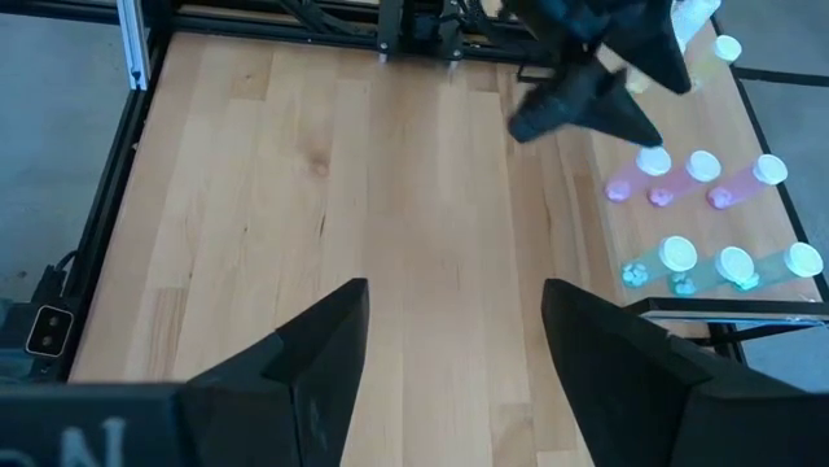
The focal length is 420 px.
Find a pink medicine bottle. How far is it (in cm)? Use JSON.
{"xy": [631, 179], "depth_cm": 37.5}
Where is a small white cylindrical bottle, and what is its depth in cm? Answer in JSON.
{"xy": [671, 258], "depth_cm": 31.3}
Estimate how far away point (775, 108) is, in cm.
190.5
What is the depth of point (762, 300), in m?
0.341
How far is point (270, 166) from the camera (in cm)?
53.1
